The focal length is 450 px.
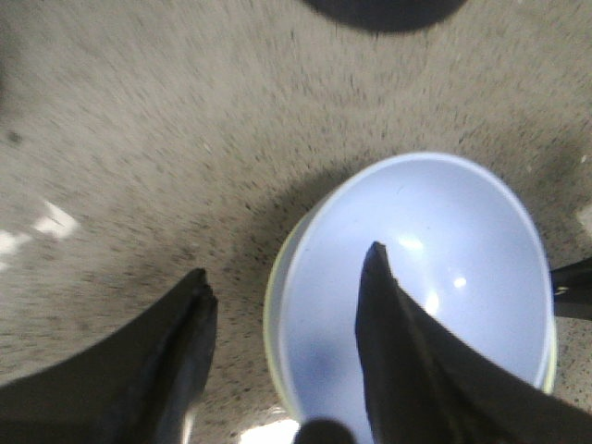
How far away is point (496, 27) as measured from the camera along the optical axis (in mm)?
319

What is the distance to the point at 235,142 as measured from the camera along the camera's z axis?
0.26 metres

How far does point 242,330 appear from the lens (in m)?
0.24

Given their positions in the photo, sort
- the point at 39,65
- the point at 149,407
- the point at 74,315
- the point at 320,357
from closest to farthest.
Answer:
1. the point at 149,407
2. the point at 320,357
3. the point at 74,315
4. the point at 39,65

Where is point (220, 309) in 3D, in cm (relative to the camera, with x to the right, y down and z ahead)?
(-4.0, 5.6, 23.8)

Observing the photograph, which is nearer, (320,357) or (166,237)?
(320,357)

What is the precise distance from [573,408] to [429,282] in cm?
17.8

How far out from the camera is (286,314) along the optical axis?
16.7 cm

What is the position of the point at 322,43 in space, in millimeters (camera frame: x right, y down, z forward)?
(16, -101, 292)

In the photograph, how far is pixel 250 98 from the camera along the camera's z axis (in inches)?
10.76

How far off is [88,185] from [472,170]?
0.630 feet

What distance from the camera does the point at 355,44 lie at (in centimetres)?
29.6

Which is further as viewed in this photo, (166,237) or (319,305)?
(166,237)

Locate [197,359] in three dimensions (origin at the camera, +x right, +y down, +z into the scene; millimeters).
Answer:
(-22, 35, 101)

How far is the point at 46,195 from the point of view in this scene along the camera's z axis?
0.24 m

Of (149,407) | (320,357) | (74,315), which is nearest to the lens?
(149,407)

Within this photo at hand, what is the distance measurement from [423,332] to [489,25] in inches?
11.59

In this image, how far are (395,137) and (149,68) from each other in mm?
153

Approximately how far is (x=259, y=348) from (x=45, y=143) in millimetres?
158

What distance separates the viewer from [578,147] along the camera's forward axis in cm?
30.5

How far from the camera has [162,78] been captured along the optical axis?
267 mm

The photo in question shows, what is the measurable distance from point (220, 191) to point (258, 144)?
1.44 inches

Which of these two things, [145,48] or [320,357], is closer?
[320,357]
